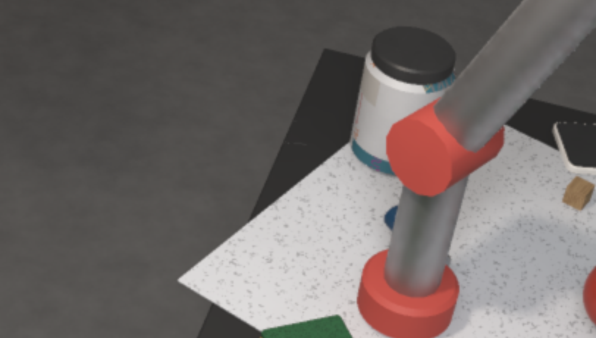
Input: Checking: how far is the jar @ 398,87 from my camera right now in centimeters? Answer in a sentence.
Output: In this image, the depth of the jar @ 398,87 is roughly 105.7 centimetres.
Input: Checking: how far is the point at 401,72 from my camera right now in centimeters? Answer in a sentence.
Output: In this image, the depth of the point at 401,72 is roughly 104.9 centimetres.
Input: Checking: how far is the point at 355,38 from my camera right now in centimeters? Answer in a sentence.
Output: In this image, the depth of the point at 355,38 is roughly 283.5 centimetres.
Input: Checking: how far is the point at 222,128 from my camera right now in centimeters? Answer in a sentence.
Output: In this image, the depth of the point at 222,128 is roughly 250.0 centimetres.
